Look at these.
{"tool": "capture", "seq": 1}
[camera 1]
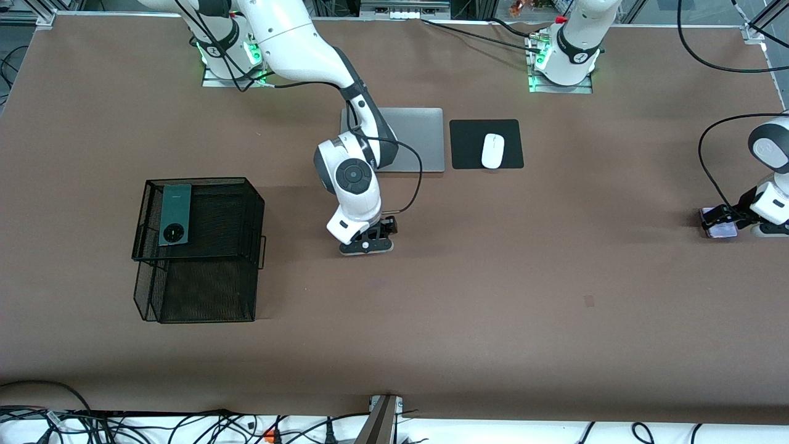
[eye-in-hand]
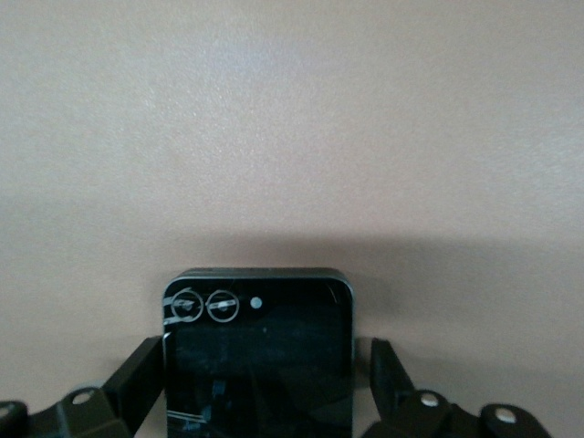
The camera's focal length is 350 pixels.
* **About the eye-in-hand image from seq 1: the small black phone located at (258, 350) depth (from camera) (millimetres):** 129
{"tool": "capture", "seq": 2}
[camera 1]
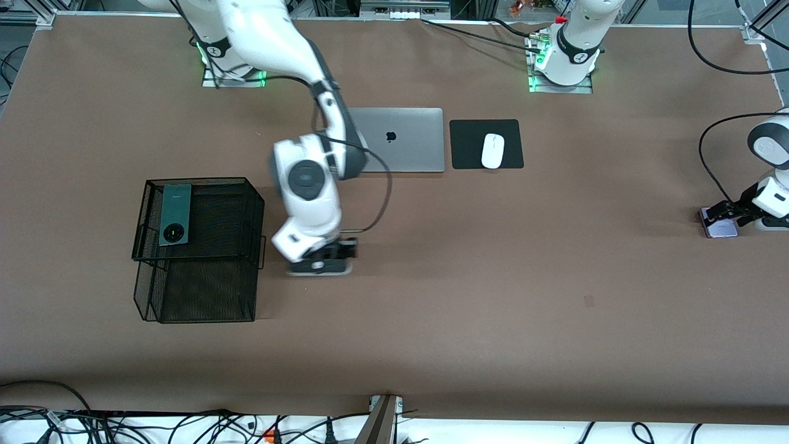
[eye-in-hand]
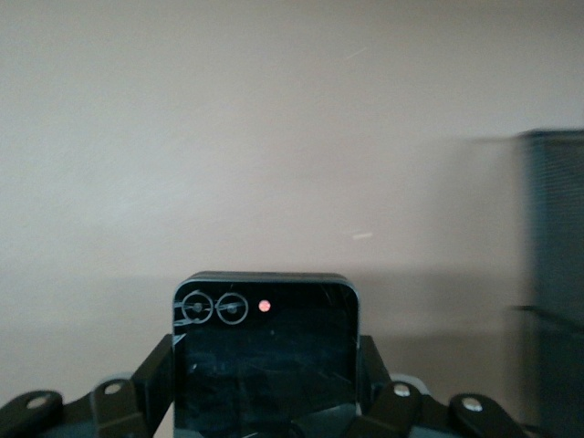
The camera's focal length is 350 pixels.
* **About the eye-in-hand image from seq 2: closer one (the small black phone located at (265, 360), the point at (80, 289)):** small black phone located at (265, 360)
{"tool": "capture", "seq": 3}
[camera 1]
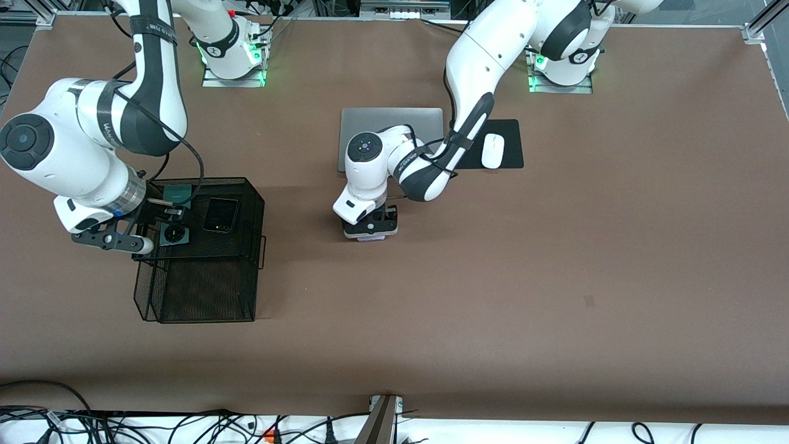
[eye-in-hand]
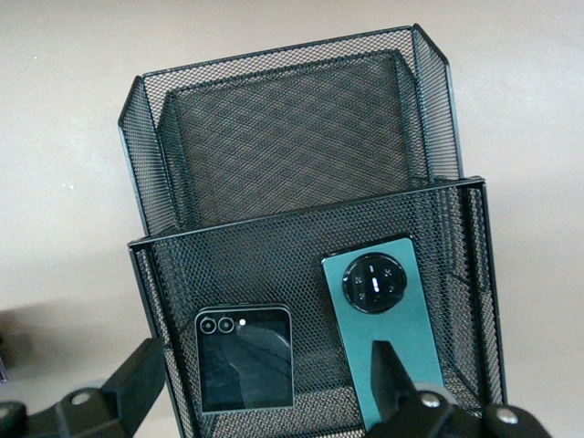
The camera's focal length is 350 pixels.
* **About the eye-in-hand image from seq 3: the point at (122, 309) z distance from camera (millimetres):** 406
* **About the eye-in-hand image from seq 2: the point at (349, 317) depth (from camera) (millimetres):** 139
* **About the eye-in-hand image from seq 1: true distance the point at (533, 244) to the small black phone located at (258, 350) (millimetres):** 117
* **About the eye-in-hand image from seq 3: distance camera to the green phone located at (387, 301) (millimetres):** 258
